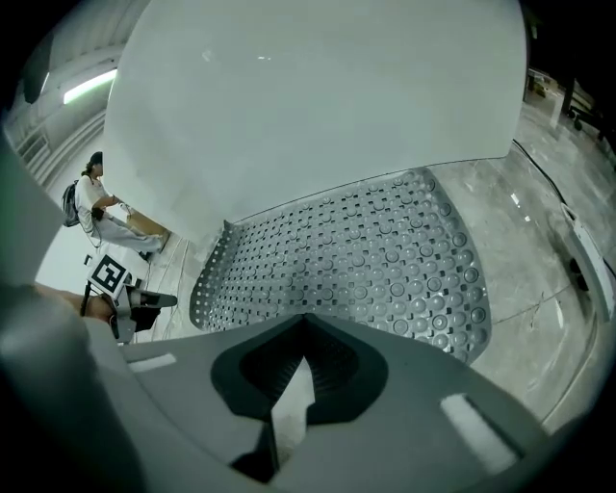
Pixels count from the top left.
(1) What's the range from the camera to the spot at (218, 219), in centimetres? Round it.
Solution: 49 cm
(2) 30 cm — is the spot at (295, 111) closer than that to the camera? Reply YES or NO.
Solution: YES
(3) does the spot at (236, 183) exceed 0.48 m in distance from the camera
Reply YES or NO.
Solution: NO
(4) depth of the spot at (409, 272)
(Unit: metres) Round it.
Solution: 0.19 m
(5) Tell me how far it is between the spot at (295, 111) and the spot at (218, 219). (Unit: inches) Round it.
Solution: 18 in
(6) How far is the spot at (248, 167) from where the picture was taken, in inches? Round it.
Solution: 12 in
